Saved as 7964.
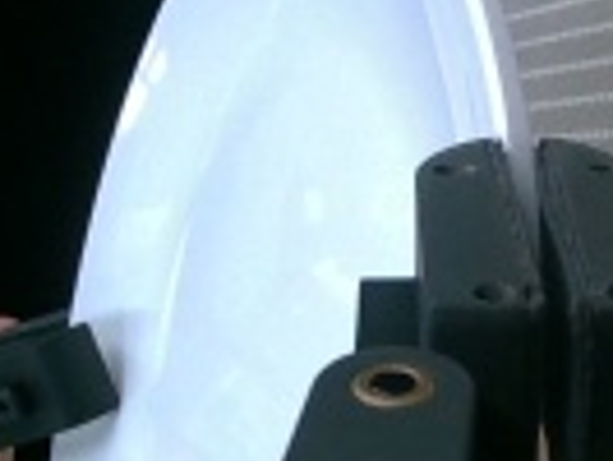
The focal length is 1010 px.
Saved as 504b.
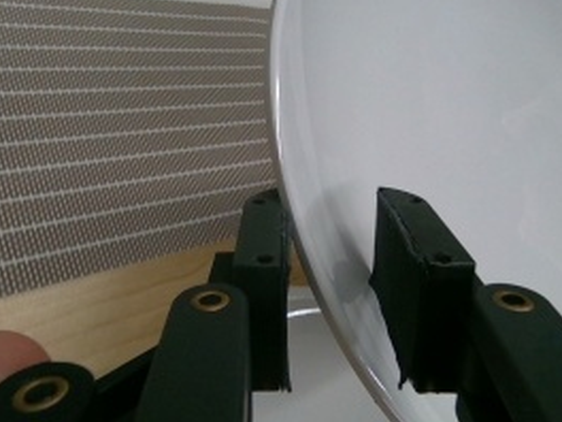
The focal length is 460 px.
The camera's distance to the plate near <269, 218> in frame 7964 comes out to 22.5 cm.
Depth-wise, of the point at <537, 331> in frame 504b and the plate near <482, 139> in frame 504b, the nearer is the point at <537, 331> in frame 504b.
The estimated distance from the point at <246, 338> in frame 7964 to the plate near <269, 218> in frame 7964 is 2.7 cm.
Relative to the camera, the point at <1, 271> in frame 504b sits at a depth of 17.5 cm.
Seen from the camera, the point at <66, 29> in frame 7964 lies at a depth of 126.3 cm.
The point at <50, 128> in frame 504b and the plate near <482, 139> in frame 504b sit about 18.2 cm from each other.
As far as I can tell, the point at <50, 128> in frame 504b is 20.6 cm from the camera.
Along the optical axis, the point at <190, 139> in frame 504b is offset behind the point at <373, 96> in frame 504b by 9.9 cm.
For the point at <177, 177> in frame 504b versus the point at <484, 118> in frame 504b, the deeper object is the point at <177, 177> in frame 504b.
